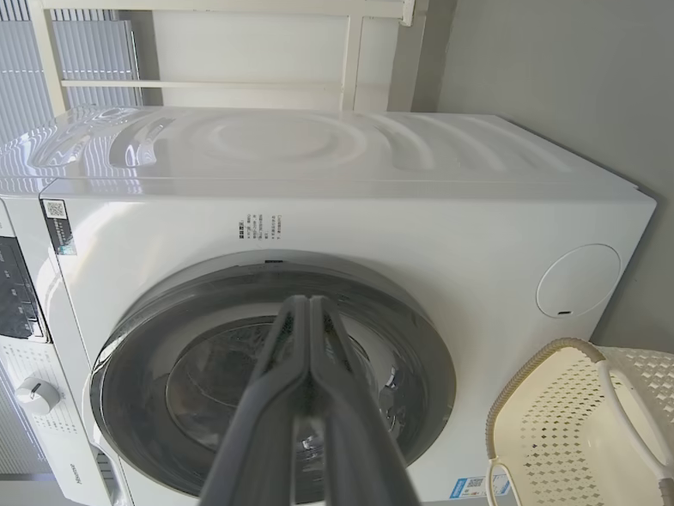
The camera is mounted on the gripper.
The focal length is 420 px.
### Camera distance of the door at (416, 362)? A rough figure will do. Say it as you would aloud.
Fifty-four centimetres.

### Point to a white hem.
White hem not visible.

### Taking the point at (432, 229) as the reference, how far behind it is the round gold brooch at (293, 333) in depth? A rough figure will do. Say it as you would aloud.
Not found.

